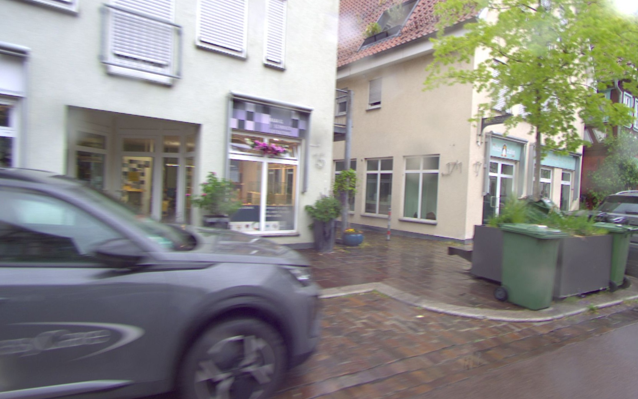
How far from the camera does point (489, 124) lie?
1100cm

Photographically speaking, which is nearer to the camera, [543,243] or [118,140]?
[543,243]

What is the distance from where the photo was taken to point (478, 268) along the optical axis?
20.8 feet

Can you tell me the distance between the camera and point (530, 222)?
5.91m

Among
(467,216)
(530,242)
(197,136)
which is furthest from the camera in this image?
(467,216)

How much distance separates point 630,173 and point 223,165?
52.7ft

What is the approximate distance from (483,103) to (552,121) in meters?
1.10

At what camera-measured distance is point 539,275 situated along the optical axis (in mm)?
4872

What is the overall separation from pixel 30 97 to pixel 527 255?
729 centimetres

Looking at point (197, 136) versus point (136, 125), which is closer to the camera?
point (197, 136)

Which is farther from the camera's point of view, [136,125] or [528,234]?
[136,125]

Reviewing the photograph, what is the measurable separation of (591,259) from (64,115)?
30.5 feet

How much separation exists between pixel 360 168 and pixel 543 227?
30.4 ft

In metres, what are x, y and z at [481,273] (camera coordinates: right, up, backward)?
(2.74, -1.20, -6.31)

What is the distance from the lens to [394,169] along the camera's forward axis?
497 inches

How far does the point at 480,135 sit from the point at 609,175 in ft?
25.7

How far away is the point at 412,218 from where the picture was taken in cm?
1193

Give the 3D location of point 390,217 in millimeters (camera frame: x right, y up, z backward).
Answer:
(2441, -568, -12737)

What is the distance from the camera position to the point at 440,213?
36.5 ft

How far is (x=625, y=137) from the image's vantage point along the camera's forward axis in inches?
581

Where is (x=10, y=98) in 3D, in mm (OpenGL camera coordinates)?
(-4409, 1387, -5503)

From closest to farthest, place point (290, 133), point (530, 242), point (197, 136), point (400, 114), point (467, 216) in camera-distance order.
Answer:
point (530, 242), point (197, 136), point (290, 133), point (467, 216), point (400, 114)

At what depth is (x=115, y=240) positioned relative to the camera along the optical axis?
218cm
